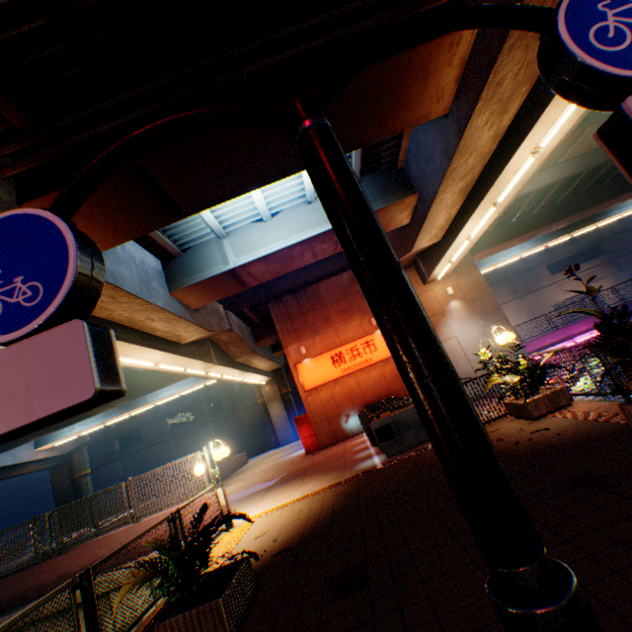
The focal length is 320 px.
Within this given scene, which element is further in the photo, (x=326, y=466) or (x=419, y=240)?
(x=419, y=240)

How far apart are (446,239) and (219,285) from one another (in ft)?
32.0

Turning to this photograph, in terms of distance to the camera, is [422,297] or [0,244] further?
[422,297]

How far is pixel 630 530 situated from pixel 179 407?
46413mm

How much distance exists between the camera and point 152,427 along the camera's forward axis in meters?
42.4

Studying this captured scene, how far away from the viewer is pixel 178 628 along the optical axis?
3.69 metres

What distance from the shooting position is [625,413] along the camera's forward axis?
463 cm

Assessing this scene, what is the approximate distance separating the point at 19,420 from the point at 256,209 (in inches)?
441

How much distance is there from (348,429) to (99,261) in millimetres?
17004

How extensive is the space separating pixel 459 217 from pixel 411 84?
629cm

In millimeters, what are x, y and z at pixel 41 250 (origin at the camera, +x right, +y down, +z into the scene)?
(-1062, -254, 1225)

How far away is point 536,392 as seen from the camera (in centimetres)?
765

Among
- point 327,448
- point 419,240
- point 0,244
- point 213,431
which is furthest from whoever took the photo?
point 213,431

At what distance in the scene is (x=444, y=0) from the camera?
6.05 m

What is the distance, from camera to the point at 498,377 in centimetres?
802

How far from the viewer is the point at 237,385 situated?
4319 cm

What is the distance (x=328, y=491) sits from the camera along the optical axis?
8211 mm

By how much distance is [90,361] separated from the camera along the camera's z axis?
1094 millimetres

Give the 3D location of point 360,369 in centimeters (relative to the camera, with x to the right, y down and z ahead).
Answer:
(250, 300, 1759)

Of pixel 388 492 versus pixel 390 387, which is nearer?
pixel 388 492

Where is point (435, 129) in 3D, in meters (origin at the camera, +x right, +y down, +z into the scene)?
(3.35, -5.20, 8.84)

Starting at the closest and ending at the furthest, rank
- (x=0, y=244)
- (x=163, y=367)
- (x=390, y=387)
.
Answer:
1. (x=0, y=244)
2. (x=163, y=367)
3. (x=390, y=387)

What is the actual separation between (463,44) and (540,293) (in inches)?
1767
